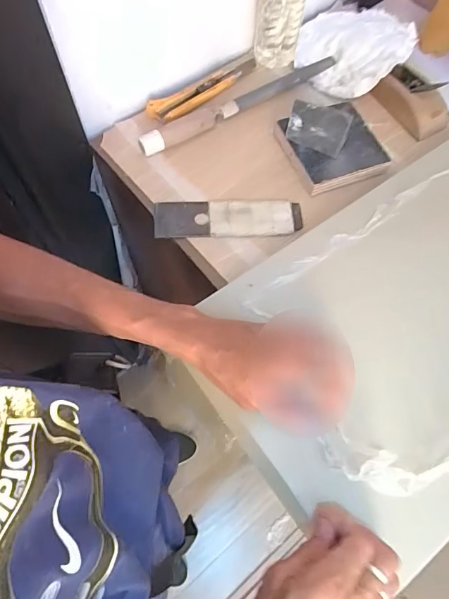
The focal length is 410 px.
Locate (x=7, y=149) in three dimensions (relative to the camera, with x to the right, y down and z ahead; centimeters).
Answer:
(-27.3, -18.9, 51.1)

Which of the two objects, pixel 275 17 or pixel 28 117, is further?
pixel 275 17

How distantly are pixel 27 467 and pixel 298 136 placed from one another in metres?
0.477

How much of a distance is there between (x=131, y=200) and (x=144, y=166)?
11.5 centimetres

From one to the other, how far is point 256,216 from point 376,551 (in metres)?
0.365

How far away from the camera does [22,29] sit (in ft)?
1.283

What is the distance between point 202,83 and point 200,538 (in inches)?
48.30

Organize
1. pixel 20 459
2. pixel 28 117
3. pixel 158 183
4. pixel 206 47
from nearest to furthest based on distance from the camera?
pixel 20 459, pixel 28 117, pixel 158 183, pixel 206 47

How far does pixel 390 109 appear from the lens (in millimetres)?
583

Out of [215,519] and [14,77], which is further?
[215,519]

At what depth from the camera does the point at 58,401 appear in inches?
10.71

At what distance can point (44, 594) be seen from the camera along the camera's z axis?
0.237 metres

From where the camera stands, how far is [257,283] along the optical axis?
0.454 metres

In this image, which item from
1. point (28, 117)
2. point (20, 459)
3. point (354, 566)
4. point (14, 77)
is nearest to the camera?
point (20, 459)

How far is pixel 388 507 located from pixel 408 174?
389 millimetres

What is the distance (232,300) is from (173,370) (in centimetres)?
99.0

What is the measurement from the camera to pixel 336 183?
0.529 m

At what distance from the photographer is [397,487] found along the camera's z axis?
1.215 ft

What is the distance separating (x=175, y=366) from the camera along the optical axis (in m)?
1.370

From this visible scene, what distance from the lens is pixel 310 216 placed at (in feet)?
1.748

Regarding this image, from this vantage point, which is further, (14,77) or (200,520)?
(200,520)

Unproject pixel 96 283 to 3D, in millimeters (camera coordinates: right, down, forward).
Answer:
(-116, -14, 370)

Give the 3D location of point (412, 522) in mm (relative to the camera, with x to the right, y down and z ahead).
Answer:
(165, 195, 362)
